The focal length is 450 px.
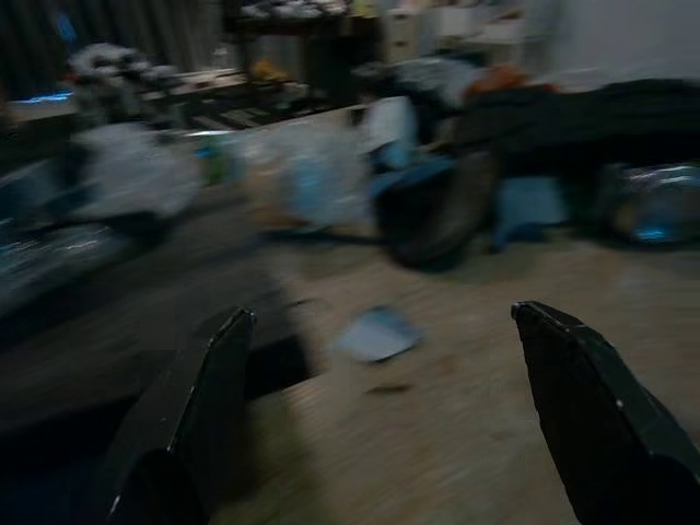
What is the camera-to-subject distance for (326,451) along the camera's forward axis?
7.38 inches

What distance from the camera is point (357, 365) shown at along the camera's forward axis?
0.742ft

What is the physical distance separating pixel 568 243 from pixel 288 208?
19.9 cm

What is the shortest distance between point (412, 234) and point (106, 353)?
0.204m

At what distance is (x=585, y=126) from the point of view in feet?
1.103

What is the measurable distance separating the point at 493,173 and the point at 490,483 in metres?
0.209

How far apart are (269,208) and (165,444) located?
0.276 metres

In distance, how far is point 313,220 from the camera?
32.9 cm

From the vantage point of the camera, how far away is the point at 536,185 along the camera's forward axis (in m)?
0.342

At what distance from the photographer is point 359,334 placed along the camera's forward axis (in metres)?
0.247

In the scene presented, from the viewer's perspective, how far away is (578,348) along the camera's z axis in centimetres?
8.3

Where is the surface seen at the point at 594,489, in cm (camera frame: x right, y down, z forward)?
(4.0, 3.8, 7.6)

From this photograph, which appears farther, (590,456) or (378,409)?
(378,409)

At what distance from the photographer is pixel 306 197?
0.328 meters

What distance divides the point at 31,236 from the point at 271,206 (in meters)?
0.151

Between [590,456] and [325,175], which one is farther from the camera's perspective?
[325,175]

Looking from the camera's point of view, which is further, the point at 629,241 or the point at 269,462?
the point at 629,241

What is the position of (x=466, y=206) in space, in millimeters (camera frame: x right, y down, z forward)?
(74, -37, 303)

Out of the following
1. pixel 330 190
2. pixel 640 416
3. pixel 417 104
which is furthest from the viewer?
pixel 417 104

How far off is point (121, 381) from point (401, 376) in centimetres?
12.4

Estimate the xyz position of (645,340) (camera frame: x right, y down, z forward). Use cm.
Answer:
(14.6, 4.0, 22.8)

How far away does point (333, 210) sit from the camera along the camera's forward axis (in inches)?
13.21

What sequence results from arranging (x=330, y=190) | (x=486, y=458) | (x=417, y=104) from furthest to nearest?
1. (x=417, y=104)
2. (x=330, y=190)
3. (x=486, y=458)
